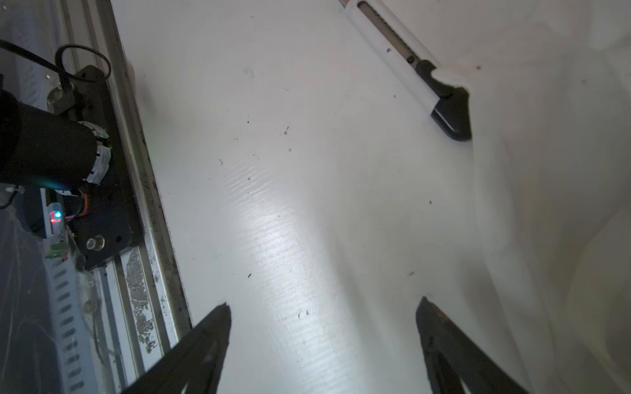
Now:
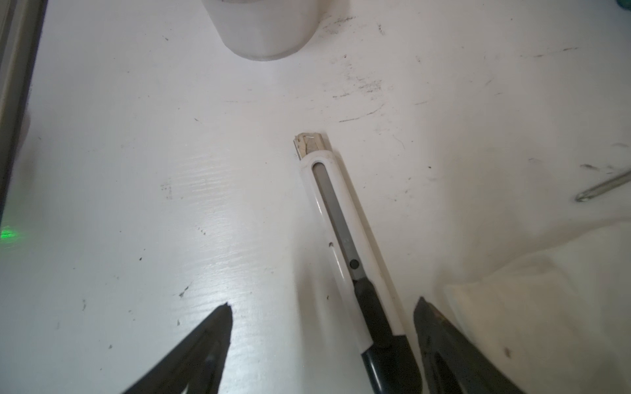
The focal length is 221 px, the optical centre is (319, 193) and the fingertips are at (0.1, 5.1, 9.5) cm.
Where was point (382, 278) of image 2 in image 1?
[434, 57]
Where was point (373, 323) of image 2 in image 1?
[435, 84]
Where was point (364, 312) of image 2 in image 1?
[426, 79]
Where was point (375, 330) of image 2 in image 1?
[438, 88]
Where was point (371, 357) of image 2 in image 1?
[439, 110]
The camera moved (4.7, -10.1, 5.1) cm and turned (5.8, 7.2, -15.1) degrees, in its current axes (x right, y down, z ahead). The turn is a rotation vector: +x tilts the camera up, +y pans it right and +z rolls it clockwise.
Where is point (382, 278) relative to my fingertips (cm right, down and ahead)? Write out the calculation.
Match in image 1: (434, 57)
Lens distortion: small, but non-square pixels can throw off triangulation
Depth ~ 13.2 cm
Right of the camera ~ 3.7 cm
Down from the camera ~ 4.8 cm
From the fingertips = (right, down, depth) - fingertips = (3.7, 4.8, 13.2) - (0.1, 5.1, 9.5) = (3.6, -0.3, 3.7) cm
Between the fingers? no
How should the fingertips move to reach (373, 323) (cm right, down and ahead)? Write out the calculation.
Match in image 1: (435, 84)
Lens distortion: small, but non-square pixels can throw off triangulation
Depth ~ 12.1 cm
Right of the camera ~ 2.9 cm
Down from the camera ~ 6.6 cm
From the fingertips = (right, down, depth) - fingertips = (2.9, 6.6, 12.1) - (0.1, 5.1, 9.5) = (2.8, 1.5, 2.6) cm
Between the fingers? no
